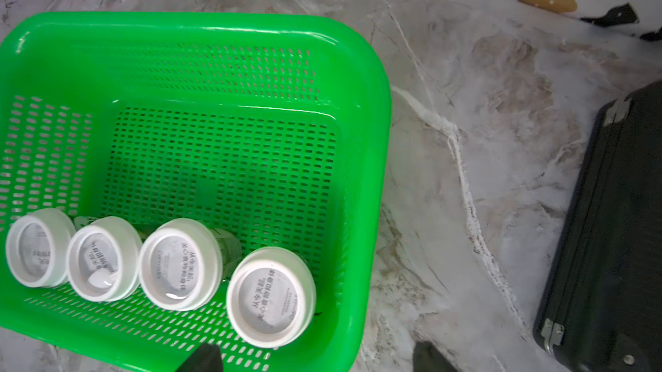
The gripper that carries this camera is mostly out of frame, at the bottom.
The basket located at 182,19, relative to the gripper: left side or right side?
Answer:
Left.
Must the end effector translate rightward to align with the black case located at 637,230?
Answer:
Yes.
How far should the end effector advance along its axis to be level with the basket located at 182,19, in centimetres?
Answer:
~20.0 cm.
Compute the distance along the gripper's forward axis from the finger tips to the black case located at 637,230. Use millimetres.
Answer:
~99 mm.
